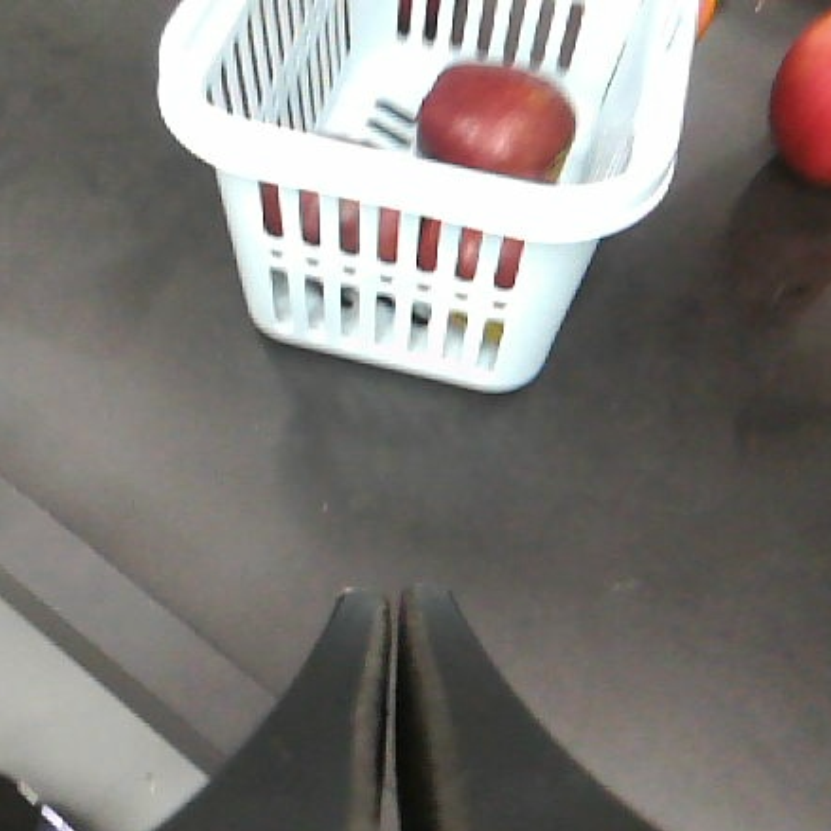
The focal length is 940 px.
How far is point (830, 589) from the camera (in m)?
0.417
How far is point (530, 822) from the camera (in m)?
0.069
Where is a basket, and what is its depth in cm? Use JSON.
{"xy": [298, 95], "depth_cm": 49.2}
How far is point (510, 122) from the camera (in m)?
0.475
